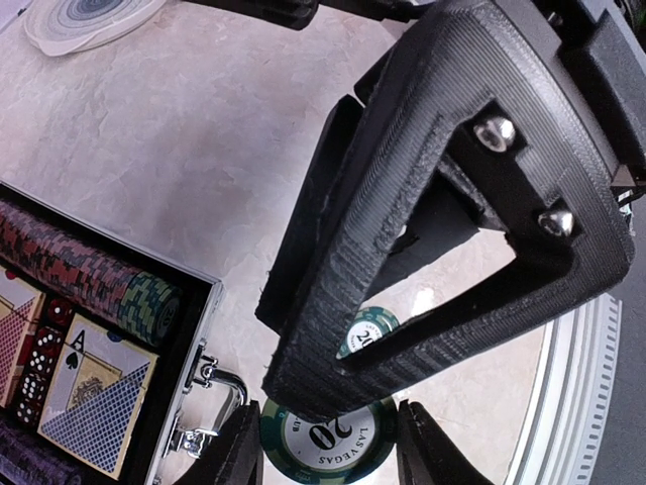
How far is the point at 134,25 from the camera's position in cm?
28.0

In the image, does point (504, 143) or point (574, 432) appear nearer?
point (504, 143)

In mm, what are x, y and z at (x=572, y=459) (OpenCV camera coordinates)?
(242, 210, 242)

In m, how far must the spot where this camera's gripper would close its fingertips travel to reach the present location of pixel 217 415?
0.150

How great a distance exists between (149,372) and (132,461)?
5.9 cm

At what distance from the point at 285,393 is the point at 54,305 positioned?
0.693 feet

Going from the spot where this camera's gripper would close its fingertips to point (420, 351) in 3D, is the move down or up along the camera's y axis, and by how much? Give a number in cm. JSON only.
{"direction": "up", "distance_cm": 3.1}

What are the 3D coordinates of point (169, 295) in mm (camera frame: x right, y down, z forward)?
(-90, 30, 192)

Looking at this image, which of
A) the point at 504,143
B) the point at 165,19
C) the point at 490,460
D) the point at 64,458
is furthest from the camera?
the point at 165,19

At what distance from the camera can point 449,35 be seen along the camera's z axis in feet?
0.135

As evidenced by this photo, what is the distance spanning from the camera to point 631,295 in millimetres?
316

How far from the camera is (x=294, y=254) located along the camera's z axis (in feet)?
0.265

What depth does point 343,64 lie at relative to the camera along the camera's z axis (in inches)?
12.80

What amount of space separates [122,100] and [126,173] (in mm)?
78

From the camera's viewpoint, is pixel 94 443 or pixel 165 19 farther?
pixel 165 19

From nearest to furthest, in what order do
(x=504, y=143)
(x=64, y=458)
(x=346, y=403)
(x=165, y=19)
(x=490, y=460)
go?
(x=504, y=143), (x=346, y=403), (x=64, y=458), (x=490, y=460), (x=165, y=19)

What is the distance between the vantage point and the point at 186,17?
30.9 cm

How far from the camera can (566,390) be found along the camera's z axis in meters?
0.263

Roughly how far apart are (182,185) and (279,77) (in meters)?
0.137

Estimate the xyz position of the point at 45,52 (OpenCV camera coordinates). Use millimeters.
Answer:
(-272, -186, 238)

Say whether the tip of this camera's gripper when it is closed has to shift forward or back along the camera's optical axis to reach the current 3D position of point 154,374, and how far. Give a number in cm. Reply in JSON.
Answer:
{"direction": "forward", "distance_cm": 9.4}

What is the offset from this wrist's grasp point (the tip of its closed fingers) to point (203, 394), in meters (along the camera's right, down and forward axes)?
(-0.081, 0.049, 0.118)

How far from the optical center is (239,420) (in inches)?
3.18

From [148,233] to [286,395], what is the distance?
0.693ft

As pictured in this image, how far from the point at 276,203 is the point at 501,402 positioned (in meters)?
0.245

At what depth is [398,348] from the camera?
0.064 metres

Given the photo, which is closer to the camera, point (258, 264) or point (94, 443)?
point (94, 443)
